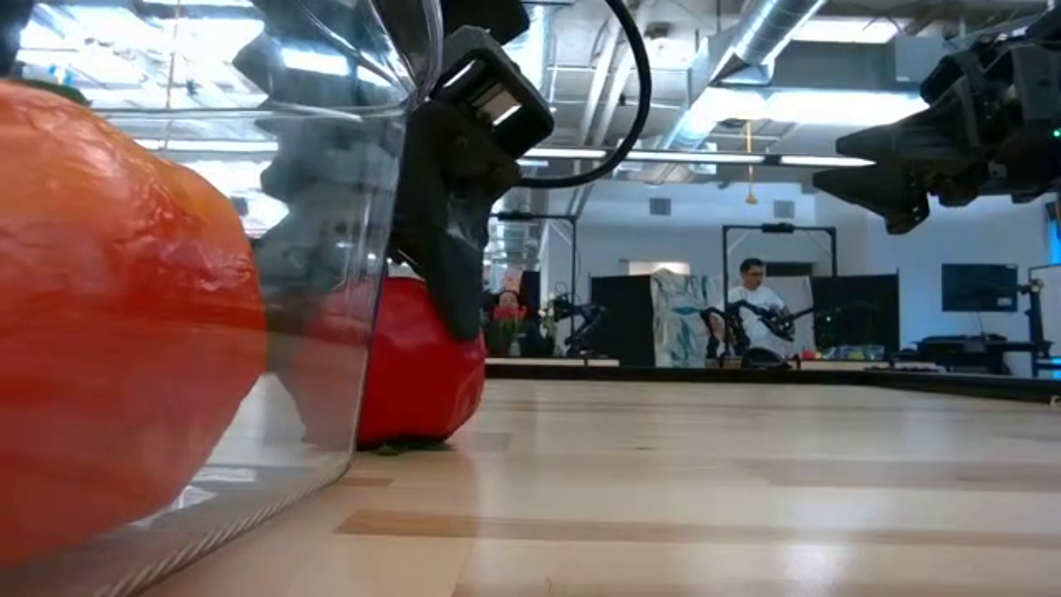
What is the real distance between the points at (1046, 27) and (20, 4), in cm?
73.6
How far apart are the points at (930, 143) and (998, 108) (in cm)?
3.8
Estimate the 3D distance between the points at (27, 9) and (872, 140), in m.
0.603
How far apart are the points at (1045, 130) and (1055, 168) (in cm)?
8.3
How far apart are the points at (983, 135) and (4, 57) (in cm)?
65.9
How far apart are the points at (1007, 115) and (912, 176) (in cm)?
10.6
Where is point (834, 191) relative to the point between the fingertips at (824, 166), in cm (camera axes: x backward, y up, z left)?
-2.3, -1.5, -2.1
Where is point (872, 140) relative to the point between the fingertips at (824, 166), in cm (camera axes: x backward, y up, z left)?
4.0, 0.9, -1.2
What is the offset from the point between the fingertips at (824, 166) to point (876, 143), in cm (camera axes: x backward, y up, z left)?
4.1, 0.6, -1.3
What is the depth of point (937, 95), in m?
0.425
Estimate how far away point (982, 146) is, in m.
0.343
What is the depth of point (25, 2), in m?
0.380
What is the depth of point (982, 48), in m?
0.378
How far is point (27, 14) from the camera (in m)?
0.383
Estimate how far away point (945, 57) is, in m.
0.399
